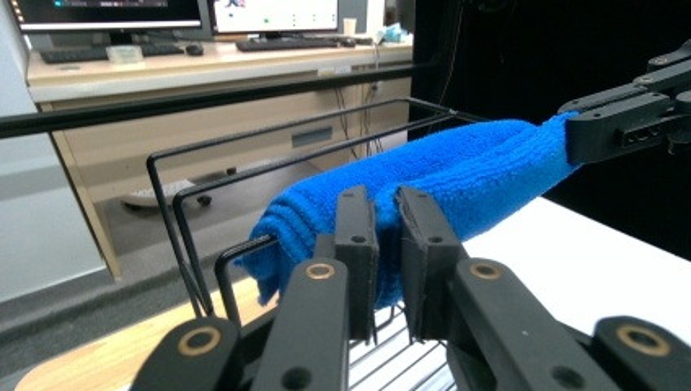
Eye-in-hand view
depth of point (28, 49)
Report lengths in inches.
50 inches
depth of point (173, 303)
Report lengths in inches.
48 inches
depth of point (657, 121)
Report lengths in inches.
6 inches
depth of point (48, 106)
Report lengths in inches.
39 inches
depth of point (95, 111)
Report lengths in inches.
32 inches
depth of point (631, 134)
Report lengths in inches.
6 inches
